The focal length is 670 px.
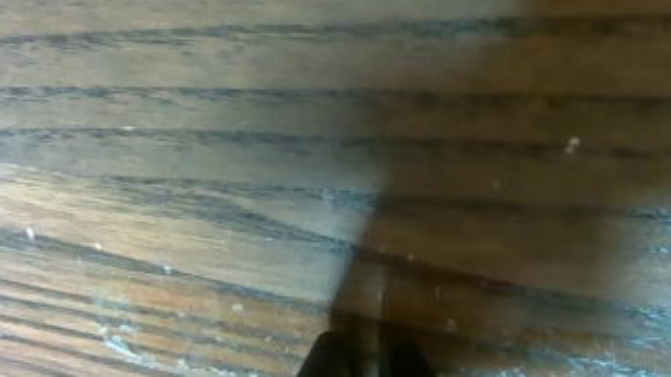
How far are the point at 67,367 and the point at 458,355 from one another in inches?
2.82

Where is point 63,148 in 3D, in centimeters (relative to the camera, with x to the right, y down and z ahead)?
(-3.9, -0.6, 9.9)

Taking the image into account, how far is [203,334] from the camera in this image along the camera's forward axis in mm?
109

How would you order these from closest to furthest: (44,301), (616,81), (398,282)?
1. (616,81)
2. (398,282)
3. (44,301)

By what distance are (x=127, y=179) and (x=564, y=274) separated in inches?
2.40

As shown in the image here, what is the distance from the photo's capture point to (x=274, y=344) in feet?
0.35

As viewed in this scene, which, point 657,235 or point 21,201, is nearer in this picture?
point 657,235

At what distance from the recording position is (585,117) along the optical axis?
72 mm

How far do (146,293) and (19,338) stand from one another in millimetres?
33

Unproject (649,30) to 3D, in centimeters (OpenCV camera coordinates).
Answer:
(3.2, -1.6, 6.5)

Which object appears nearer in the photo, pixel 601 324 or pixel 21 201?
pixel 601 324

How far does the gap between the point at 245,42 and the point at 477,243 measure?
0.04m

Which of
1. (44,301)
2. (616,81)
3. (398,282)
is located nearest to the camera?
(616,81)

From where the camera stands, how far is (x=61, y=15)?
0.09 meters

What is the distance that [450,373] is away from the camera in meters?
0.10

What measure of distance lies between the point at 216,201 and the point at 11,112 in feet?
0.11

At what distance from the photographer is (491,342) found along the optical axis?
9.2 centimetres

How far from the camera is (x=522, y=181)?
78 millimetres

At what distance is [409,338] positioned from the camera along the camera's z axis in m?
0.10

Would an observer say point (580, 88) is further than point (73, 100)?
No

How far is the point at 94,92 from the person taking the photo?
0.302 ft

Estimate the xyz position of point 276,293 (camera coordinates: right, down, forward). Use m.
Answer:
(-0.008, 0.015, 0.100)
